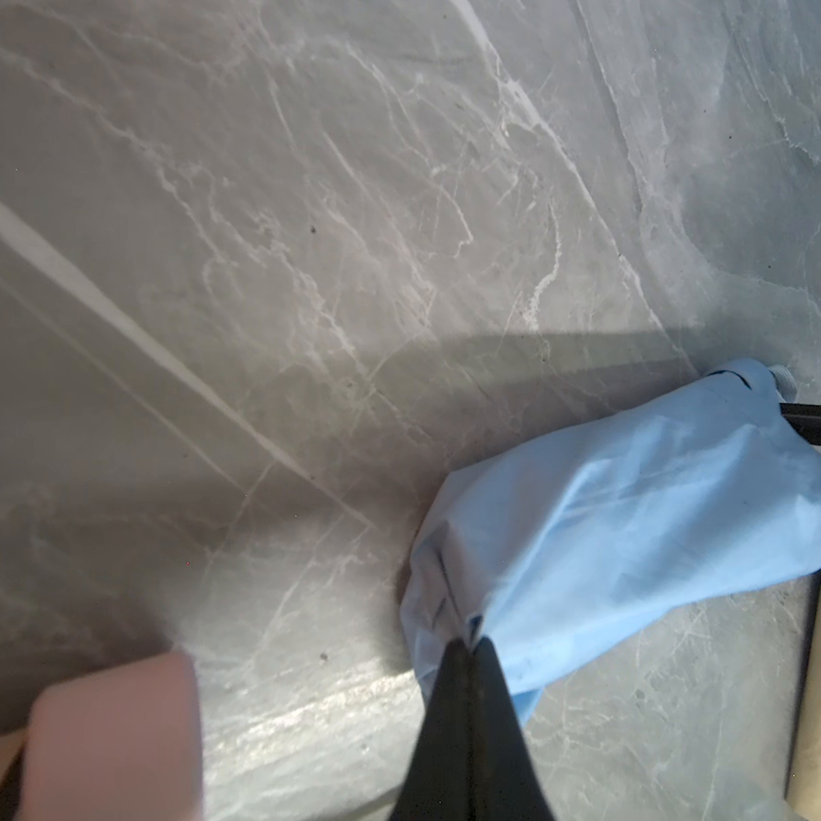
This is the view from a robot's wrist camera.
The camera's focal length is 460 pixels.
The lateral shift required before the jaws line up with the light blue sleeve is 62 mm to the right.
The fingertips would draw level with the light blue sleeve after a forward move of 49 mm.
